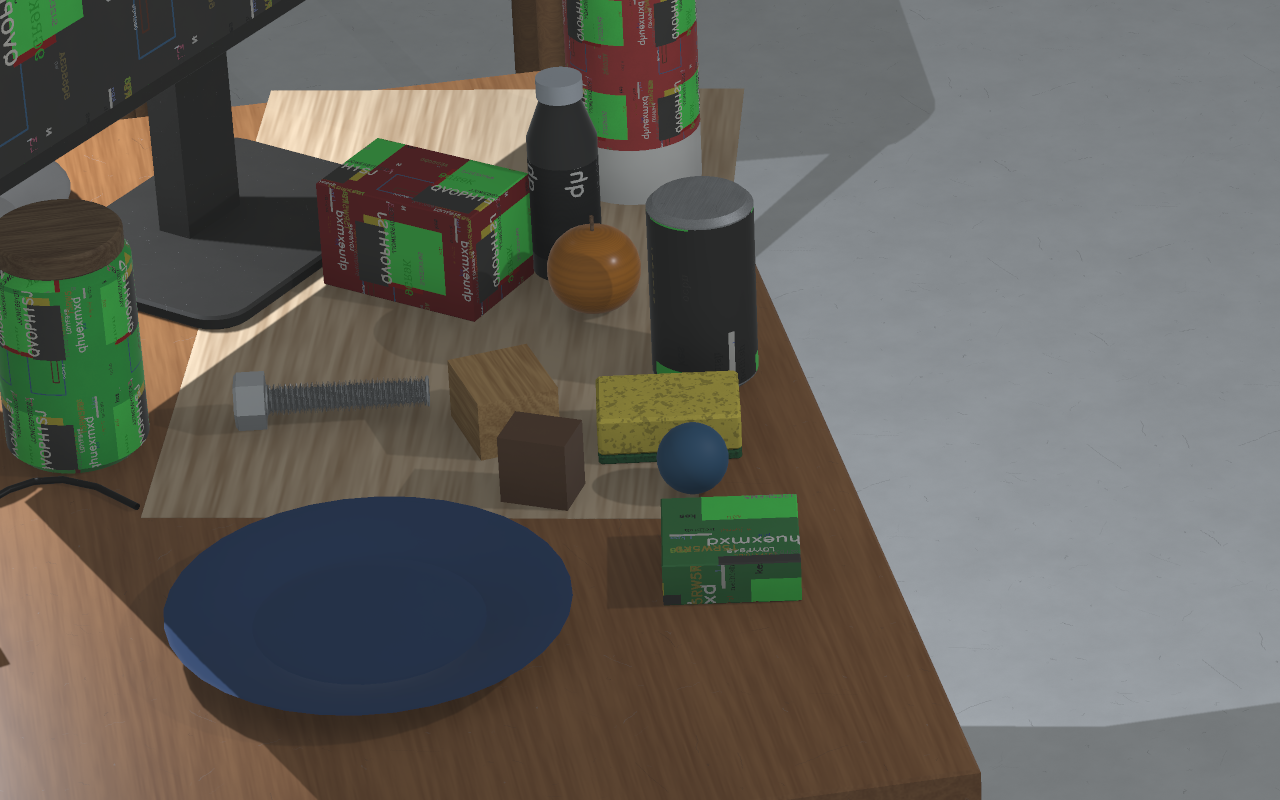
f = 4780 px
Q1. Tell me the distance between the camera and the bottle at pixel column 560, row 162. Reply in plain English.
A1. Looks like 304 cm.

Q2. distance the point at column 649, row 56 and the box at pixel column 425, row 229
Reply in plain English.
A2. They're about 21 cm apart.

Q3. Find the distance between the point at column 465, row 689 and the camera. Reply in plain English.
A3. Roughly 264 cm from the viewpoint.

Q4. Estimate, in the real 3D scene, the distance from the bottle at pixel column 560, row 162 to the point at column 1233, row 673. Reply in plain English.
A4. 107 cm

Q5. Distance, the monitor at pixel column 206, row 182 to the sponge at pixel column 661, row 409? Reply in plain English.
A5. Approximately 42 cm.

